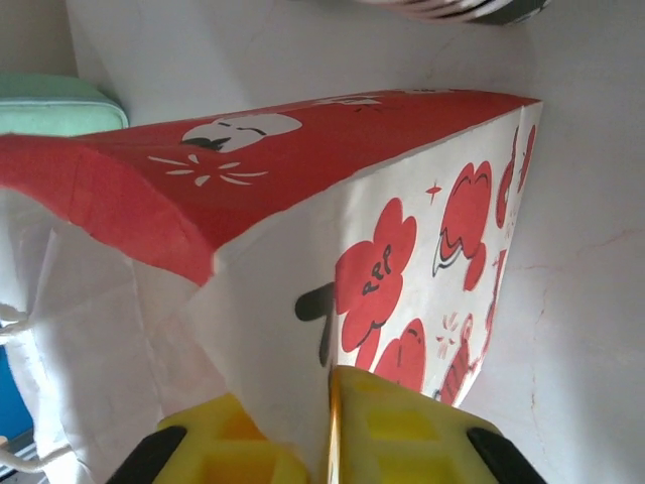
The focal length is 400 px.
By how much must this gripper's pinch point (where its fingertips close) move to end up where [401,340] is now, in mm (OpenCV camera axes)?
(27, 0, 42)

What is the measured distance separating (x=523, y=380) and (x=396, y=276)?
25.2 centimetres

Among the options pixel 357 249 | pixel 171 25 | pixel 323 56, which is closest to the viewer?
pixel 357 249

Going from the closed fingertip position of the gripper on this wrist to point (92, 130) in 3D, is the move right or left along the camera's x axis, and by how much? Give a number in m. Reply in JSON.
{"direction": "left", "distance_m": 0.288}

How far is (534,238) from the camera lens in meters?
0.273

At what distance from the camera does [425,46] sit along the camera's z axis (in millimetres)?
281

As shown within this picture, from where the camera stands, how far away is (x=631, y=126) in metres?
0.226

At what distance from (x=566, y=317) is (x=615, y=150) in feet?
0.376

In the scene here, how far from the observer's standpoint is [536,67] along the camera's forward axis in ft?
0.803

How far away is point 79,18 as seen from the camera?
1.782ft

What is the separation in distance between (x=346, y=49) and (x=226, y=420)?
12.38 inches

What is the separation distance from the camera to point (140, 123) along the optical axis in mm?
525

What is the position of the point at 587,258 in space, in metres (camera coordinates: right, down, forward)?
(0.175, 0.011, 0.257)

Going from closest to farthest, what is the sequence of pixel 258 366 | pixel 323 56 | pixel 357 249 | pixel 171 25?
pixel 258 366, pixel 357 249, pixel 323 56, pixel 171 25

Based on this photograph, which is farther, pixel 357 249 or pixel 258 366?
pixel 357 249

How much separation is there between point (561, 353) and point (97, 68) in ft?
2.109

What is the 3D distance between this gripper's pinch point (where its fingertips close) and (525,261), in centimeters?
23.7

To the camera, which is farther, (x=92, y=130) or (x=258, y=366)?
(x=92, y=130)

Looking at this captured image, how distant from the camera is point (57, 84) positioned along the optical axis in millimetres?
482

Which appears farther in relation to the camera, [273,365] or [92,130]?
[92,130]

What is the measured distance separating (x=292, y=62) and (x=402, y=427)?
1.126 feet

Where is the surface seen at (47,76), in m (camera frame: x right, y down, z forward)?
(-0.342, -0.208, 0.492)

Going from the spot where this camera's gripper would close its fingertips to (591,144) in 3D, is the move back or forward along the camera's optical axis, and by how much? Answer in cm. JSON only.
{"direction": "forward", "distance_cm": 14.5}

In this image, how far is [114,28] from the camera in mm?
501

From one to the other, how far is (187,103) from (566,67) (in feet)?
1.231

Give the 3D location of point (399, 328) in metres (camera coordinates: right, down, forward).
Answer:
(0.026, 0.029, 0.131)

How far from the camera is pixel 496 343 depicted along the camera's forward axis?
0.311m
